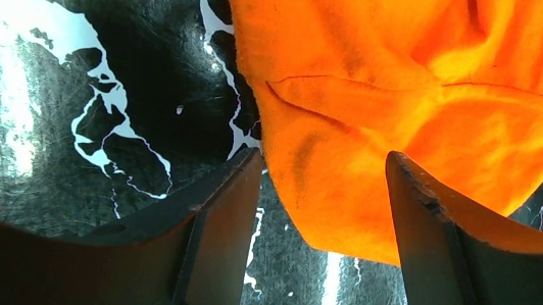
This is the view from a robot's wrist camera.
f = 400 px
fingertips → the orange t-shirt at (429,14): 7 cm
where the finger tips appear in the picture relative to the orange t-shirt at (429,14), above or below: below
